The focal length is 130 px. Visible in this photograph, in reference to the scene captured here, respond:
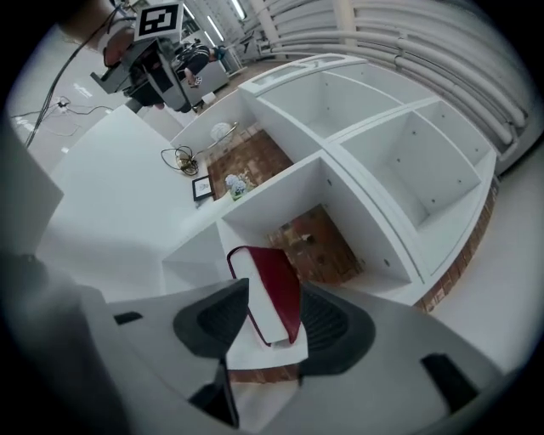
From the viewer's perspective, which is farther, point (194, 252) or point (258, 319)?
point (194, 252)

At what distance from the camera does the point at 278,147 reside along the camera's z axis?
0.680 metres

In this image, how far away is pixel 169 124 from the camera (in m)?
0.788

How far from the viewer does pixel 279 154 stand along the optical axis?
0.661 m

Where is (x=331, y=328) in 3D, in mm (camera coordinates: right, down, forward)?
(35, 67, 60)

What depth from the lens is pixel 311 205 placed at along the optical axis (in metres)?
0.404

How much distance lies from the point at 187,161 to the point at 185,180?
5.51 inches

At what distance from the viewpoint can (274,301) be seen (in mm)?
164

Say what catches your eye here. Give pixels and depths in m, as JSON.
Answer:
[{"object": "book", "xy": [274, 284], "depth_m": 0.199}]

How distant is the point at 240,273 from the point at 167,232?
1.215 ft

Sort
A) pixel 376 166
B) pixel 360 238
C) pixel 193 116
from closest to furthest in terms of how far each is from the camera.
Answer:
1. pixel 360 238
2. pixel 376 166
3. pixel 193 116

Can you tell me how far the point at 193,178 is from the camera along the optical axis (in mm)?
669

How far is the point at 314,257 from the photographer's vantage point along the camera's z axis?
455mm

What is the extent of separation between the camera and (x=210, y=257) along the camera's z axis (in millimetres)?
412

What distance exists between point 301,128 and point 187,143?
2.448ft

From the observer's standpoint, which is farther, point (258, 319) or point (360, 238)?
point (360, 238)

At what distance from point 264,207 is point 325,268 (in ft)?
1.056

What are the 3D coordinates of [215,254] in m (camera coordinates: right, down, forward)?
(-0.203, 0.126, 0.410)
